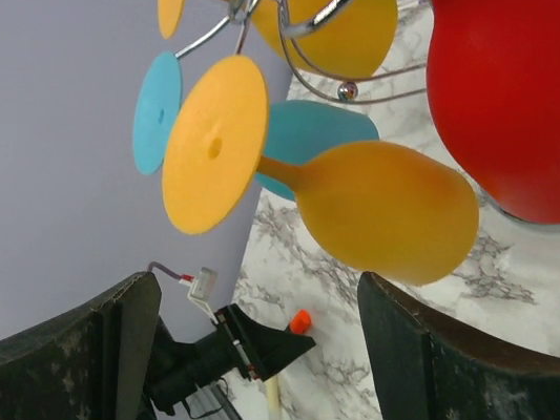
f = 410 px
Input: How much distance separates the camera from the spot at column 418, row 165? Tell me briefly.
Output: 22.0cm from the camera.
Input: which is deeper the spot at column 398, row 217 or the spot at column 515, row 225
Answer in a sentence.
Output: The spot at column 515, row 225 sits farther back.
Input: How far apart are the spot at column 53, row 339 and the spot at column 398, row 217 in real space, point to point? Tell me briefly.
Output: approx 16.7cm
